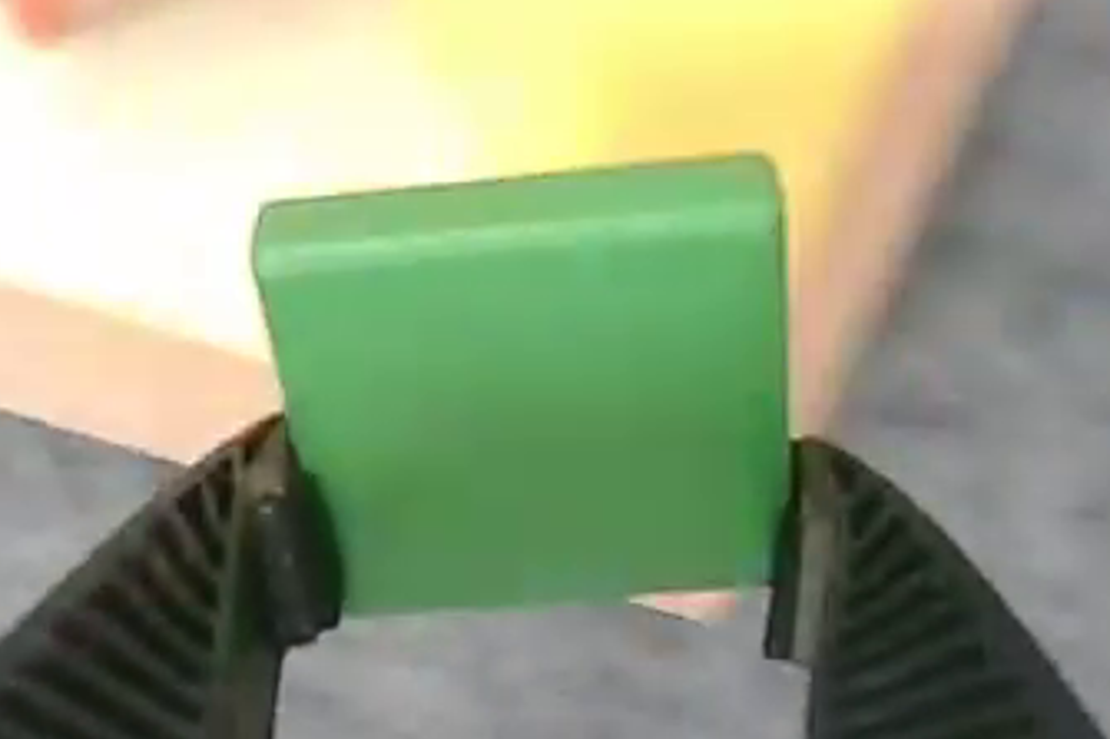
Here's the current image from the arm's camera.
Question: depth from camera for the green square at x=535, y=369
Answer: I'd say 11.1 centimeters.

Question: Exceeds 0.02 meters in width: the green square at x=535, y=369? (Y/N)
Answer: Y

